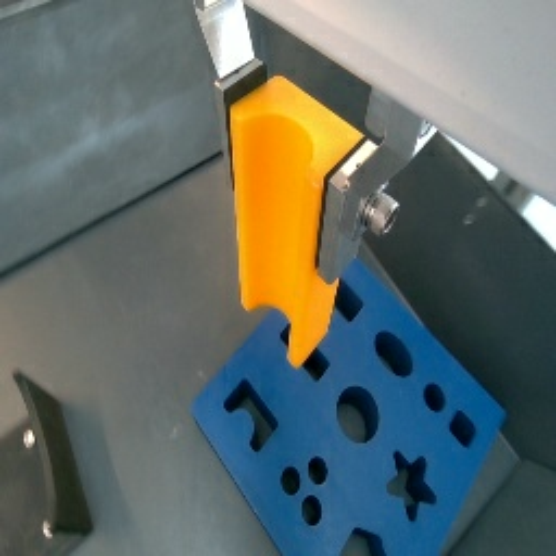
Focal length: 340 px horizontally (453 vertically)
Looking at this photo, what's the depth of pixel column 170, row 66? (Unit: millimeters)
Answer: 495 mm
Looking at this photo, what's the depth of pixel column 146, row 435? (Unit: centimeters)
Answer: 37.4 cm
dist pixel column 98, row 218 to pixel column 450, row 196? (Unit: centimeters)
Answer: 45.4 cm
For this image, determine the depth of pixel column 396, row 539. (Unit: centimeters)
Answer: 29.8 cm
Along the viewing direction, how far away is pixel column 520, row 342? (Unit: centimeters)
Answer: 34.6 cm
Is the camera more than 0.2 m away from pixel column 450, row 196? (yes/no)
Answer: yes
